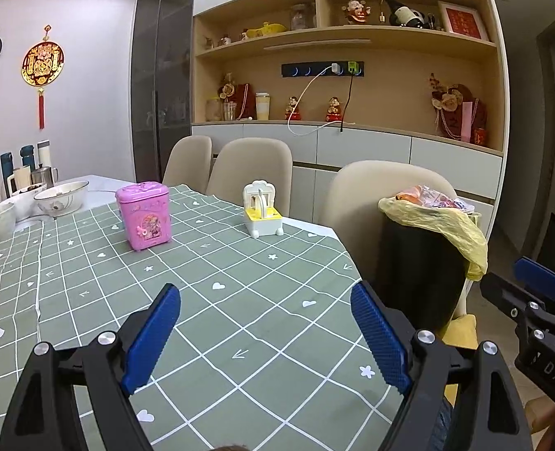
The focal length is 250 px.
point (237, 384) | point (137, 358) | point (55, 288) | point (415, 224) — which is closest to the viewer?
point (137, 358)

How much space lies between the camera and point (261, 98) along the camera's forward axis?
137.2 centimetres

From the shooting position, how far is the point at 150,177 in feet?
6.073

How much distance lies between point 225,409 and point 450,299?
0.420m

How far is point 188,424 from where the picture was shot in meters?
0.130

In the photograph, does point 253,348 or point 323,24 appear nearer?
point 253,348

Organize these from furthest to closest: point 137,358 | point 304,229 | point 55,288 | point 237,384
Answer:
point 304,229, point 55,288, point 237,384, point 137,358

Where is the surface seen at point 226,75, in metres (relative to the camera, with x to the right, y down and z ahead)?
(-0.332, -1.013, 1.466)

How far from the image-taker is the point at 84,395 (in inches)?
4.84

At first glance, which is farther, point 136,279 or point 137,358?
point 136,279

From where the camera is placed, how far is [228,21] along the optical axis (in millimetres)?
1278

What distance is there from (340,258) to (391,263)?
14.5 cm

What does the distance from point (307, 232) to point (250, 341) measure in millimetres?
258

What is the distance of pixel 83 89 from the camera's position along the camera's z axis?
1.323m

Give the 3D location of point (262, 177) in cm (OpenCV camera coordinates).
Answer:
(-6.0, -19.9, 103.1)

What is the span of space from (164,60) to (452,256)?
75.91 inches

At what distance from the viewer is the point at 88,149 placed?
1.544 metres

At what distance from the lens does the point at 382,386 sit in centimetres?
16.4

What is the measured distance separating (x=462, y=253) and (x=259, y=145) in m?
0.902

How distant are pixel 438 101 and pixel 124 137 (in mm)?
2278

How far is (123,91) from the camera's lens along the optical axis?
164.1cm

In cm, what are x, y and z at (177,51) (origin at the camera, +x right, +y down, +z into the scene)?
(-65.7, -117.0, 130.3)

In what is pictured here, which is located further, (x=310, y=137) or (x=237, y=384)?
(x=310, y=137)
